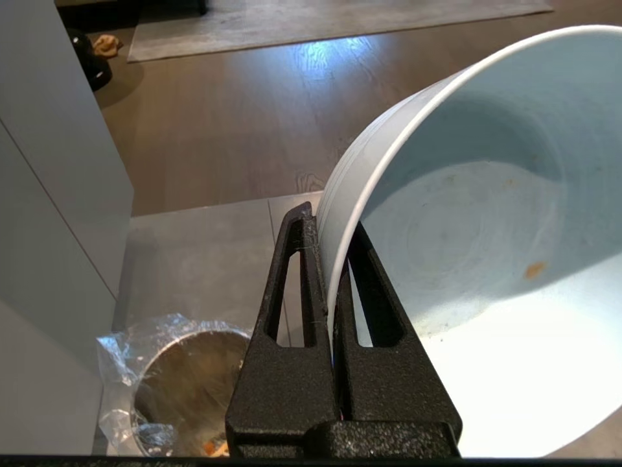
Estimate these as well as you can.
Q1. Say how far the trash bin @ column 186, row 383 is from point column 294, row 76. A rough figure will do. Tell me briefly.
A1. Straight line: 1360 millimeters.

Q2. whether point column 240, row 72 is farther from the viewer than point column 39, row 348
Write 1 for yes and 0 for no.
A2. 1

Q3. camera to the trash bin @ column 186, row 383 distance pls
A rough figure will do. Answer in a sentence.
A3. It's roughly 598 millimeters from the lens.

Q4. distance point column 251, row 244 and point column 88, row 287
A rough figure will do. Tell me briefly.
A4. ~429 millimeters

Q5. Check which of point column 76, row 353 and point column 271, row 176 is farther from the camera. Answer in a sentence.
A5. That would be point column 271, row 176.

